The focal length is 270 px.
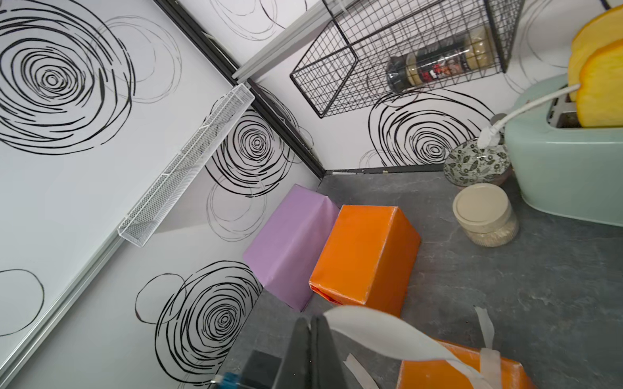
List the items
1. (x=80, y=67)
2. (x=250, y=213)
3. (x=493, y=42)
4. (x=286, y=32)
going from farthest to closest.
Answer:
(x=250, y=213) → (x=80, y=67) → (x=286, y=32) → (x=493, y=42)

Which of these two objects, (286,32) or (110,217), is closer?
(286,32)

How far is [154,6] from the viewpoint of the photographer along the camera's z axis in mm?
653

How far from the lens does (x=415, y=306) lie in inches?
19.19

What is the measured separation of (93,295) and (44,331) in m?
0.090

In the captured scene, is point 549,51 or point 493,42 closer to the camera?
point 493,42

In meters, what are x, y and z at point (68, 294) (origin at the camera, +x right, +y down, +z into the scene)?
(-0.516, 0.197, 0.572)

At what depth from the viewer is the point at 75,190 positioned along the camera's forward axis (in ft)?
1.909

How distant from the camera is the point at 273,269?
1.950ft

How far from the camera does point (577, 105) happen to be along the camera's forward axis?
31.0 centimetres

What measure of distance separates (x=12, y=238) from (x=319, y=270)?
611 millimetres

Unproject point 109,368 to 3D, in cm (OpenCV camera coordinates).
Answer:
(-47.1, 37.6, 63.8)

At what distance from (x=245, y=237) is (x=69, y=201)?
427 millimetres

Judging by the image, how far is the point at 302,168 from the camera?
964 mm

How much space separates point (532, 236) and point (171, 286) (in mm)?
791

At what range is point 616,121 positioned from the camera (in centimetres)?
29.2

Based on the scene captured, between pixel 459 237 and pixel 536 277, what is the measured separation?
0.124 metres

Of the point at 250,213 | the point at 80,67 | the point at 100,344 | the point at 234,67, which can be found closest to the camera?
the point at 80,67

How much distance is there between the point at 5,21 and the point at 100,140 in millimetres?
257

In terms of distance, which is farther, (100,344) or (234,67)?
(234,67)

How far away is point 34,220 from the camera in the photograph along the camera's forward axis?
544mm

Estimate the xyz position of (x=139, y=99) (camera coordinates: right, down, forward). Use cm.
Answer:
(-42.8, -22.2, 64.6)

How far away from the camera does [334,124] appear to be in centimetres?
78.7
